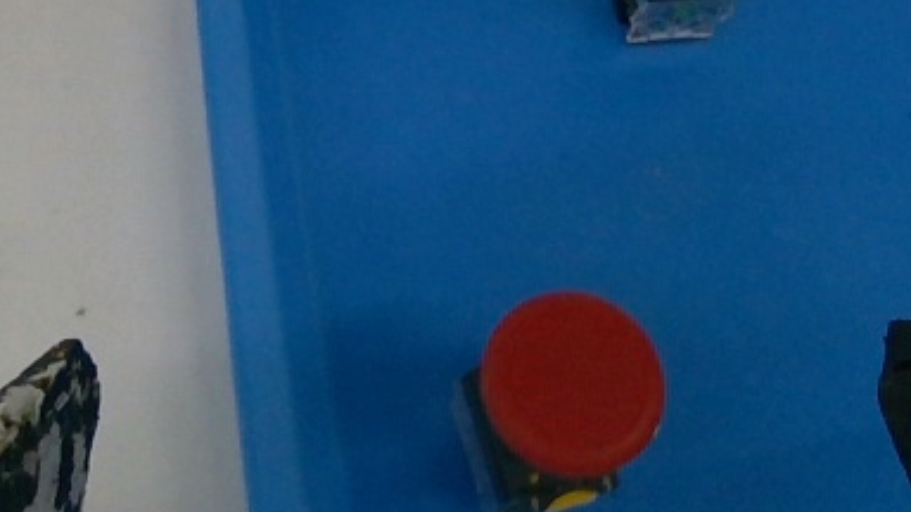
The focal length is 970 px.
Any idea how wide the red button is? 37 millimetres.
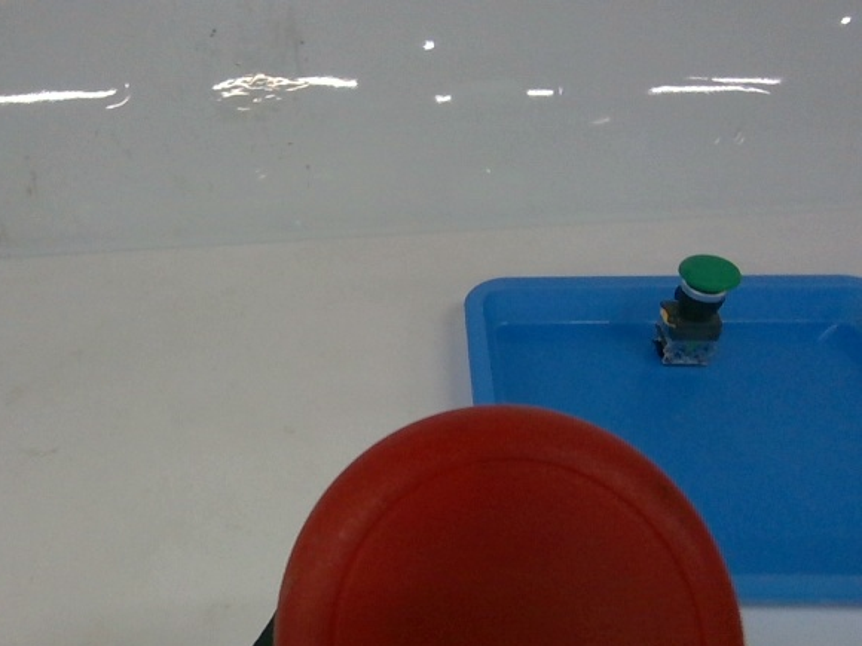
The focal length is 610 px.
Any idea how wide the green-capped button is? 38 millimetres.
